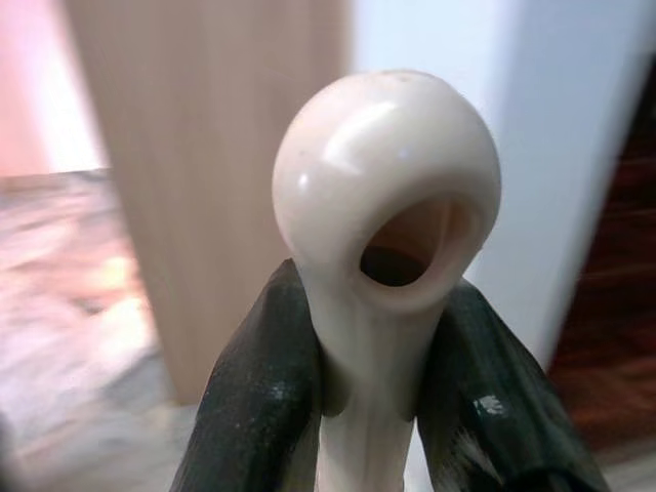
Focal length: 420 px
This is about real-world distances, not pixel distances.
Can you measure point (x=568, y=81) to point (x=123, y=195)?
~0.735 meters
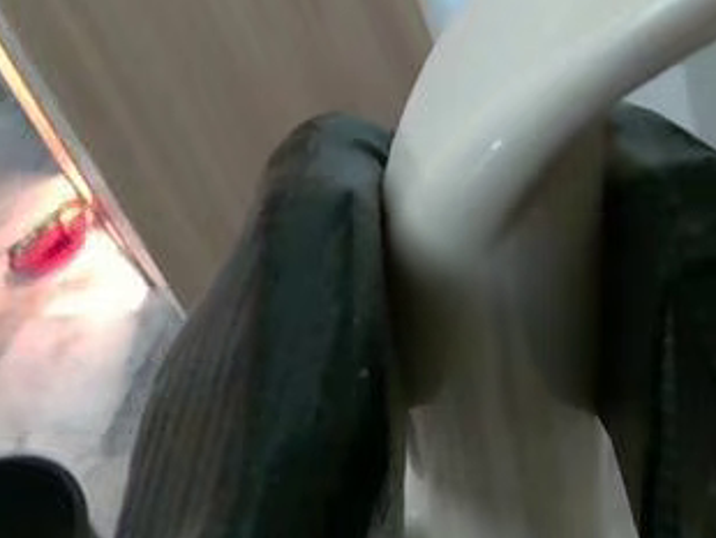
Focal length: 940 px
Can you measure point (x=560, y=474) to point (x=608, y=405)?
~0.014 meters
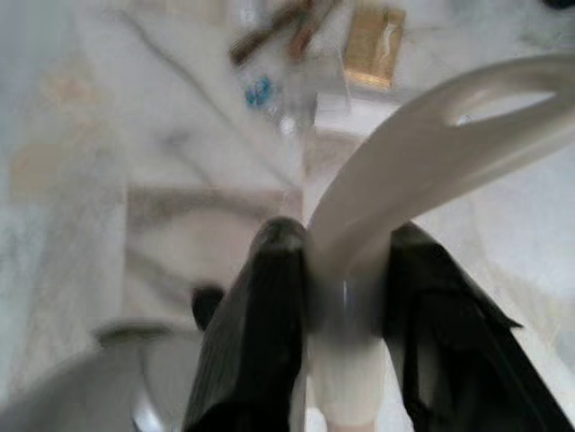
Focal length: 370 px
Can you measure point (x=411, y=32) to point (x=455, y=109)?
~0.713 meters
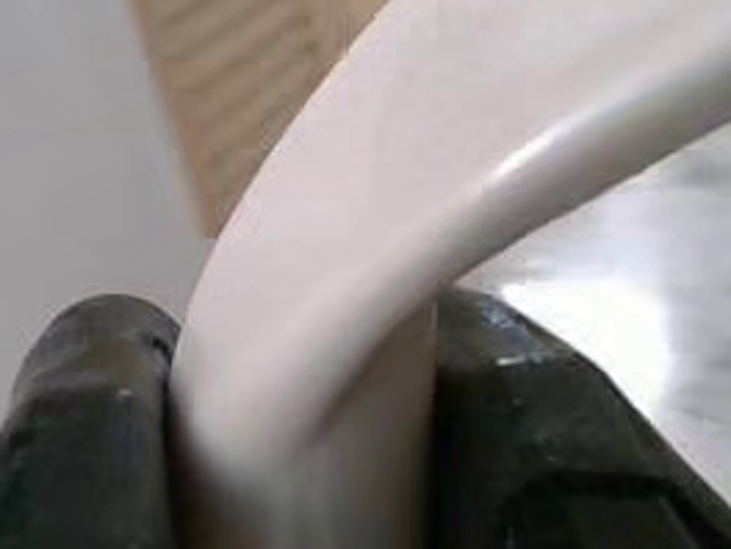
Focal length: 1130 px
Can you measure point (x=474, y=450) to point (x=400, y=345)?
~0.008 meters
